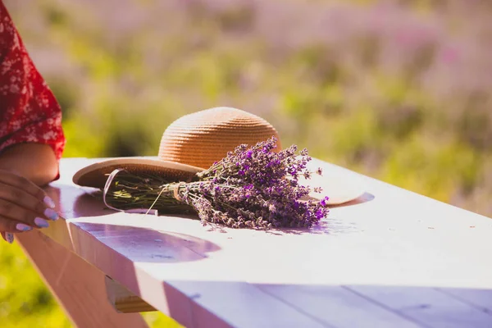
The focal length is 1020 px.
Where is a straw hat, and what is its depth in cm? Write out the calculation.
Position in the image: (193, 148)
Edge pixels: (72, 178), (357, 190)
Size in pixels = sqrt((357 - 72)^2 + (190 - 178)^2) = 285 px
Physical size ≈ 41.2 cm
Depth = focal length * physical size / size in pixels = 1020 * 41.2 / 285 = 147.5 cm
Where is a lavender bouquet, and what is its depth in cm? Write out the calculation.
Position in the image: (232, 190)
Edge pixels: (104, 193), (319, 189)
Size in pixels = sqrt((319 - 104)^2 + (193 - 189)^2) = 215 px
Physical size ≈ 27.3 cm
Depth = focal length * physical size / size in pixels = 1020 * 27.3 / 215 = 129.5 cm
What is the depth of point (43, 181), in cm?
152.7
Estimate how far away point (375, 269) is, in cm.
110.5
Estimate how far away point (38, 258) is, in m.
1.629
